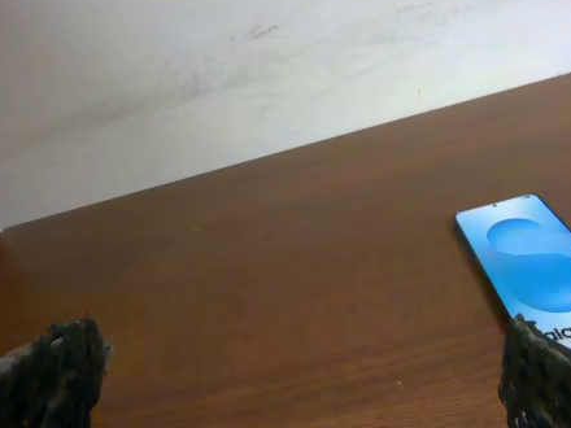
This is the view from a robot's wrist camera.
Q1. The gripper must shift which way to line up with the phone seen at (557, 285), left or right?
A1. right

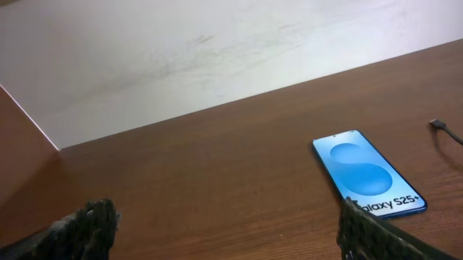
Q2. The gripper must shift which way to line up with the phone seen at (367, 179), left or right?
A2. right

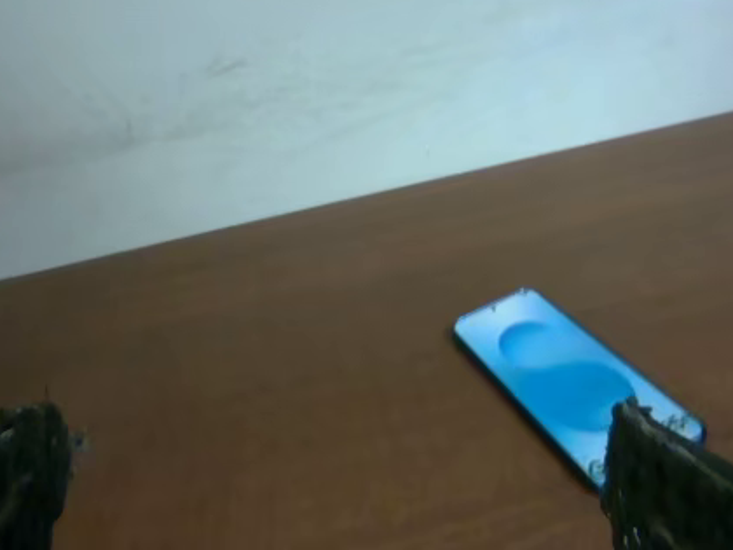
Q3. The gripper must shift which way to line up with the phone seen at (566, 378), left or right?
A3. right

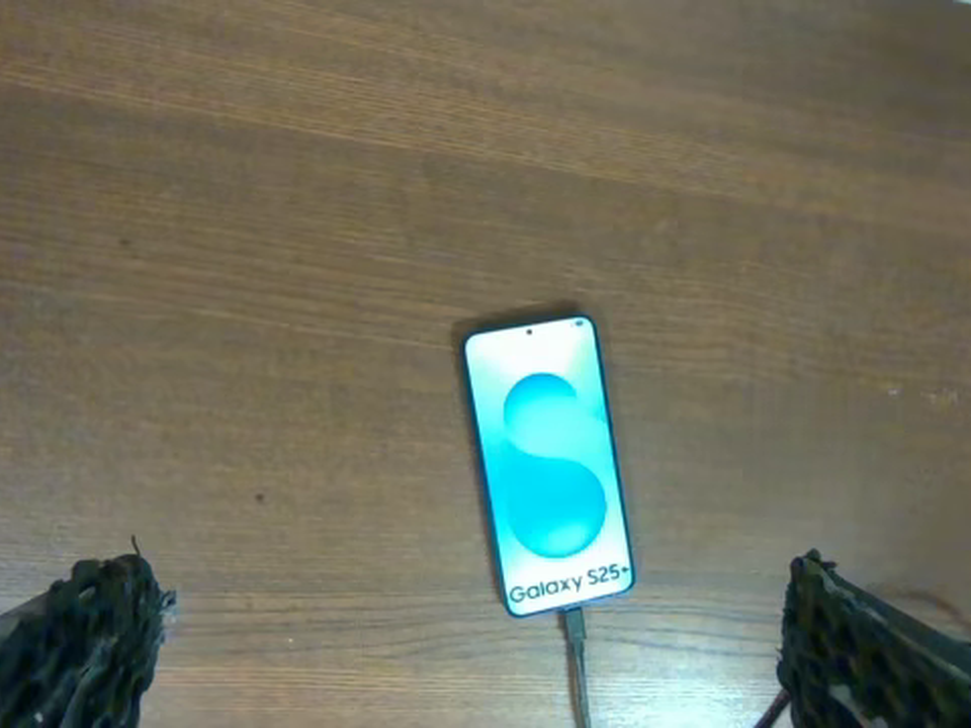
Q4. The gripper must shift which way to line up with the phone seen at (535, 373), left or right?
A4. right

